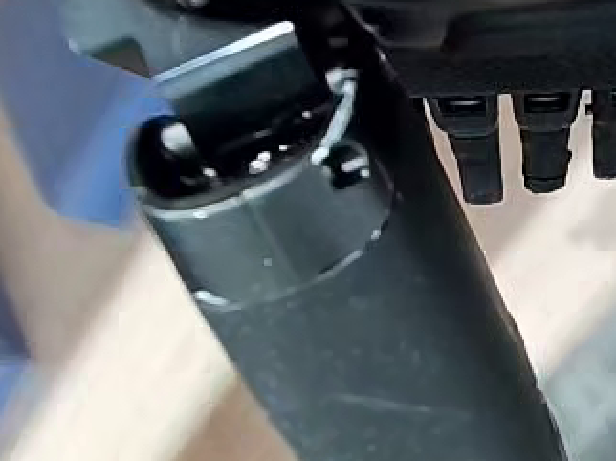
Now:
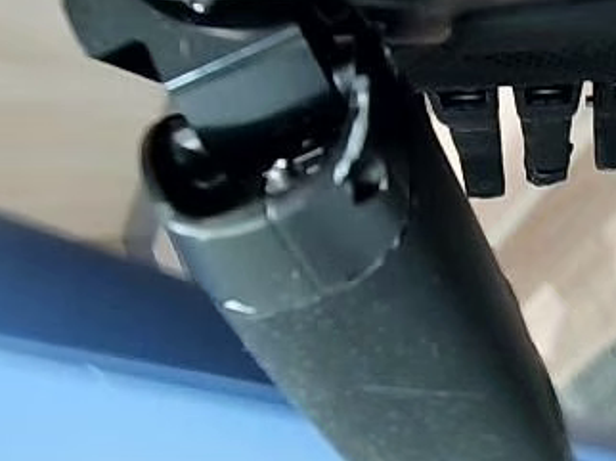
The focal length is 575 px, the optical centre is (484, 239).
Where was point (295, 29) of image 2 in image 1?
on the gripper
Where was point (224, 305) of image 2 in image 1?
on the gripper
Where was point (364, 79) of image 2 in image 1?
on the gripper
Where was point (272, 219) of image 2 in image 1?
moved
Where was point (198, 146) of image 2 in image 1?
on the gripper
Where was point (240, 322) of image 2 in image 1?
on the gripper
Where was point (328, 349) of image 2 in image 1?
on the gripper
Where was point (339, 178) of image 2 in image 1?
moved
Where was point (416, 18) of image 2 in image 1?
on the gripper
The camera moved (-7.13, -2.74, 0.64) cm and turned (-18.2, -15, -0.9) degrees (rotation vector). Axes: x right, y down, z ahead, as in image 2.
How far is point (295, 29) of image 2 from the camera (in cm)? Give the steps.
Same point in image 1: it moves with the camera, so can't triangulate
Estimated depth ≈ 5.4 cm
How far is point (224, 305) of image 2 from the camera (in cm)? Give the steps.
Same point in image 1: it moves with the camera, so can't triangulate
Estimated depth ≈ 6.5 cm
